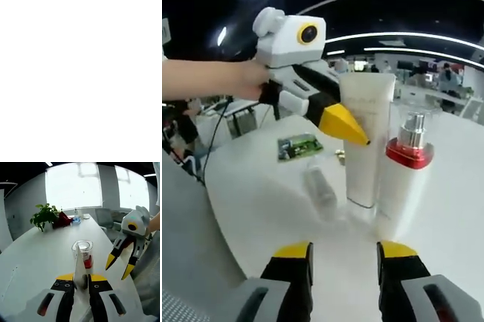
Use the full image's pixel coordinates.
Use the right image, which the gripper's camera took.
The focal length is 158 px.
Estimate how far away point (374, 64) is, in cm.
453.6
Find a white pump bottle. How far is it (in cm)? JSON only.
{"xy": [403, 180], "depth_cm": 12.4}
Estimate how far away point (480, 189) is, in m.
0.253
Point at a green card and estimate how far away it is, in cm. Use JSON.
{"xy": [299, 147], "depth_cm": 41.4}
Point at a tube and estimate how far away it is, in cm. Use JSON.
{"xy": [363, 170], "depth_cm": 17.1}
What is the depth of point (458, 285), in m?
0.120
